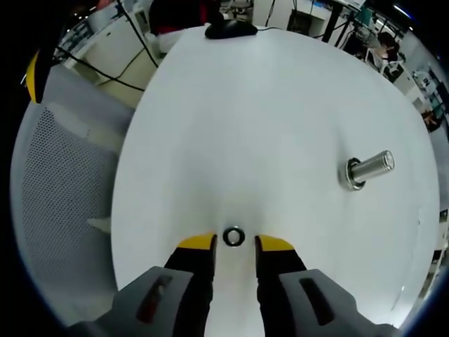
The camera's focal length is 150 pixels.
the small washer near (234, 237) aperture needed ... 0.020 meters
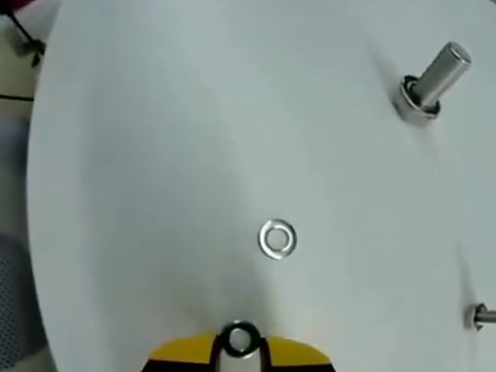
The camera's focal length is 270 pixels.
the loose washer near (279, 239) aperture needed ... 0.020 meters
